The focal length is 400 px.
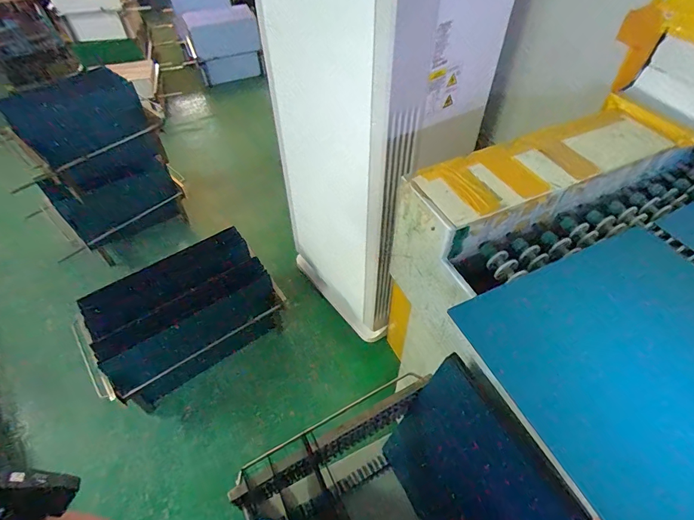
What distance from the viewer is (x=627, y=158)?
67.5 centimetres

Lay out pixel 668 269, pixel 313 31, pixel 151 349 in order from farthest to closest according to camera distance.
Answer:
pixel 151 349 > pixel 313 31 > pixel 668 269

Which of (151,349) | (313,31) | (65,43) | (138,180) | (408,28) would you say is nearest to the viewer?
(408,28)

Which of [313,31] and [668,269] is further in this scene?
[313,31]

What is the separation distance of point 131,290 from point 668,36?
5.078ft

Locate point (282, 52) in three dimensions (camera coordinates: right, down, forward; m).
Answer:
(-0.189, -0.608, 1.161)

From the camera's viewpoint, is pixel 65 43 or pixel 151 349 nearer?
pixel 151 349

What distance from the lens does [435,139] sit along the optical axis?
3.385 feet

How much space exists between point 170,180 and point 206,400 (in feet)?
3.25

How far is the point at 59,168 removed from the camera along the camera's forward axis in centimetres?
144.1

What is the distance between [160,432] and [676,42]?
1.75 meters

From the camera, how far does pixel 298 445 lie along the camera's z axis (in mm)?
684

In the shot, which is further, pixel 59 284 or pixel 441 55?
pixel 59 284

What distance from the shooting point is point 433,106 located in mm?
931

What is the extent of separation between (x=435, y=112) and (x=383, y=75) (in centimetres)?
18.3

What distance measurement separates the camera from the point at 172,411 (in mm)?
1445

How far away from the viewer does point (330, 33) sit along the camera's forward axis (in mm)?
1079

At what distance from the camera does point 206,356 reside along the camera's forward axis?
1464mm

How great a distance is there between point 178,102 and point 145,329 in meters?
1.61

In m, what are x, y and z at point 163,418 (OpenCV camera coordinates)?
(-0.663, 0.572, 1.433)

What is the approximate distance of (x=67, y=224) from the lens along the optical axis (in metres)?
1.66

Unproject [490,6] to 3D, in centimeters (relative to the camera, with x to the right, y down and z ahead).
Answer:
(29.6, -52.5, 82.3)

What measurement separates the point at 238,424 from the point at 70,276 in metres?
0.99
